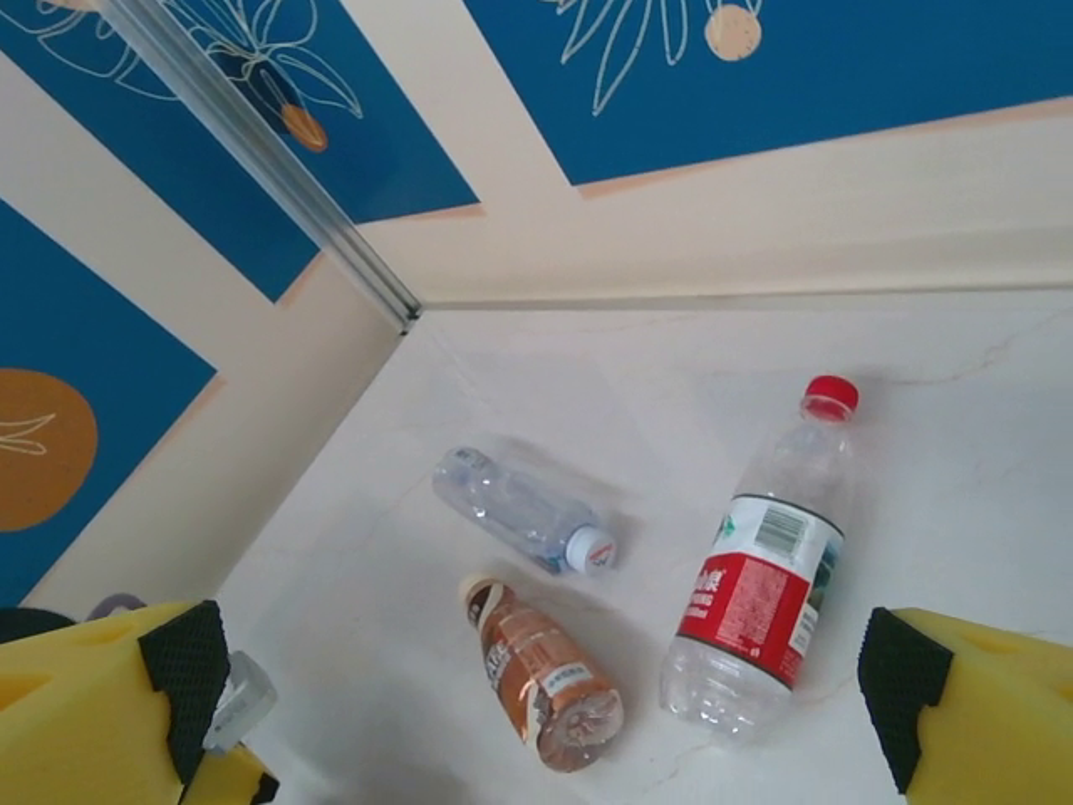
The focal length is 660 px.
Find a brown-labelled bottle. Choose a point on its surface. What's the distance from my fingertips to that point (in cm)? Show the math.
Where the fingertips would meet: at (542, 638), depth ≈ 9.4 cm
Brown-labelled bottle: at (545, 680), depth ≈ 36.9 cm
Ahead = object depth - fingertip depth = 36.9 - 9.4 = 27.5 cm
Right of the fingertips ≈ 0.6 cm
Down from the fingertips ≈ 12.2 cm
Straight-line distance = √(ahead² + right² + down²) = √(27.5² + 0.6² + 12.2²) = 30.1 cm
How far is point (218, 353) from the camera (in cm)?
77.3
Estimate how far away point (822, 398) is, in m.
0.412
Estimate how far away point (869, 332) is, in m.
0.478
